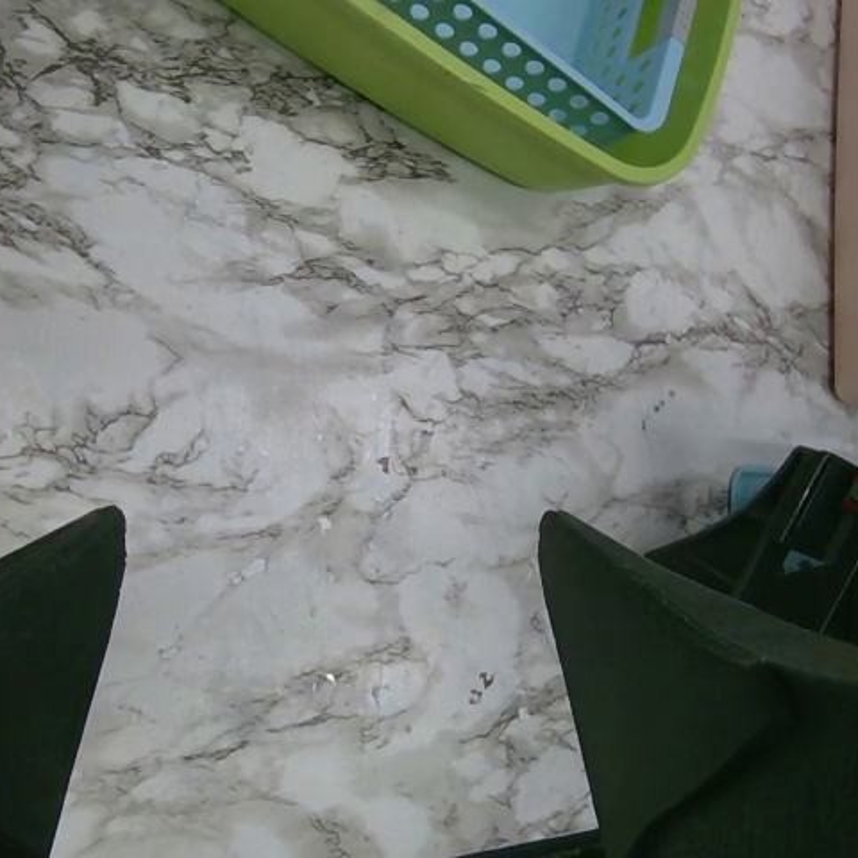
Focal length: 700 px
**Going by the picture, should the blue basket near [596, 63] be shifted right or left to make it less off-centre?**
left

**If the left and right halves of the photo were swapped, would the part of the blue basket near [596, 63] end up in the right half?**
no

